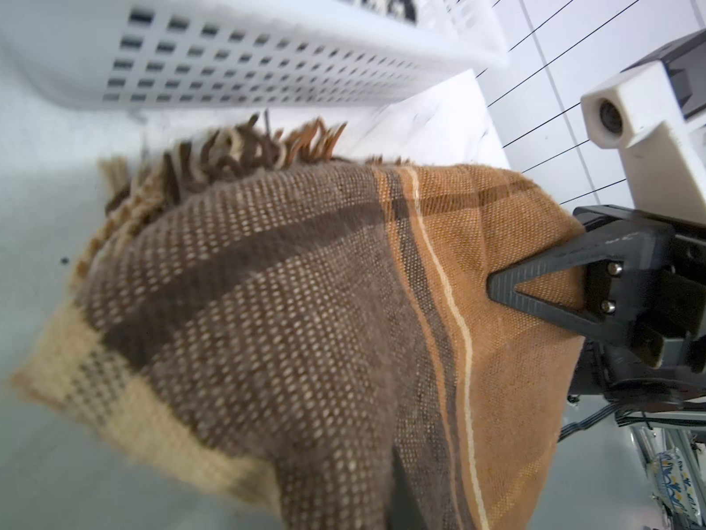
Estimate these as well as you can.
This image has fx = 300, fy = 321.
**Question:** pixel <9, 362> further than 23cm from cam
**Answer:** no

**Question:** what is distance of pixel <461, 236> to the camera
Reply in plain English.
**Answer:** In camera coordinates, pixel <461, 236> has a depth of 15cm.

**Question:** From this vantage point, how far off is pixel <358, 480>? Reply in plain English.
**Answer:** The camera sees pixel <358, 480> at a depth of 6cm.

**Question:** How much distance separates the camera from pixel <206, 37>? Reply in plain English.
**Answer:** Along the camera's viewing axis, pixel <206, 37> is 11cm out.

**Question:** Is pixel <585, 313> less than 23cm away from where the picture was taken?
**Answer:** yes

